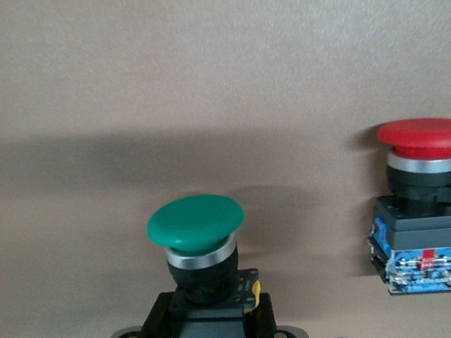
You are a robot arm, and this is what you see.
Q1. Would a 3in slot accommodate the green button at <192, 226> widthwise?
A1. Yes

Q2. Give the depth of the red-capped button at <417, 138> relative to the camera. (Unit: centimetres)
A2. 12.6cm from the camera.

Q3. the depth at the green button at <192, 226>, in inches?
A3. I'd say 4.8in.

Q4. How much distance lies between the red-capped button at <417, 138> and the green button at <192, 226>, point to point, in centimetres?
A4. Around 9.2cm.

